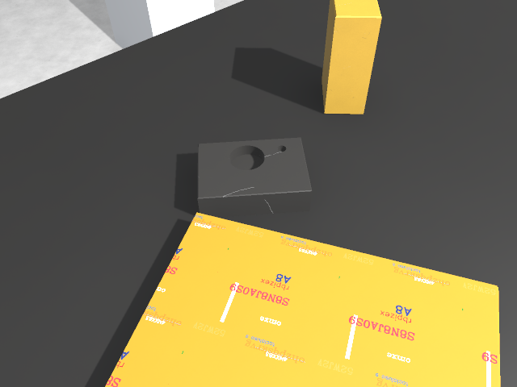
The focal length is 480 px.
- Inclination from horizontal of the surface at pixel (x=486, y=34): 0°
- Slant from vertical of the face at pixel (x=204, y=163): 90°
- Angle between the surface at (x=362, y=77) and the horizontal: 90°
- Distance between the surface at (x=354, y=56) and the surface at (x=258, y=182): 4.5 inches
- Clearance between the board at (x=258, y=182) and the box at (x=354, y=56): 2.1 inches
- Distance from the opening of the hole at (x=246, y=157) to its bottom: 0.3 inches
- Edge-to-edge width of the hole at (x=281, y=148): 0.2 inches
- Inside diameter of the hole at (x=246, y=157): 0.9 inches
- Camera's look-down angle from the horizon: 48°
